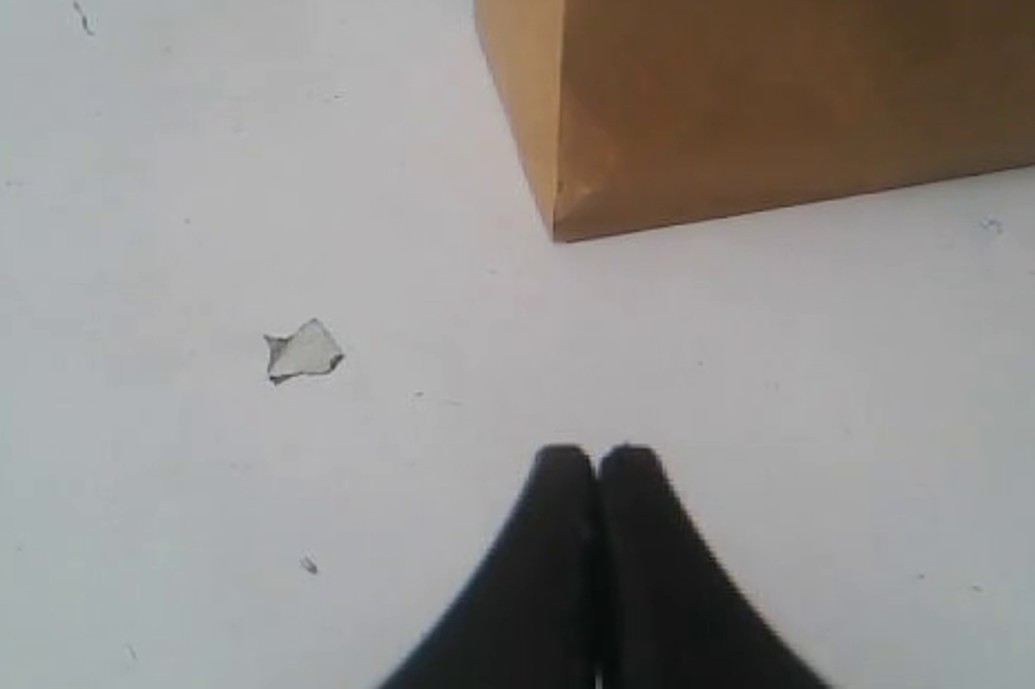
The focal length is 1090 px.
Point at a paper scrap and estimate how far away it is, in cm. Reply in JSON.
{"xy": [300, 353], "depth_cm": 30.6}
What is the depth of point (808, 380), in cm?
30.3
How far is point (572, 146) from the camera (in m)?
0.32
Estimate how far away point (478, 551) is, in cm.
26.0
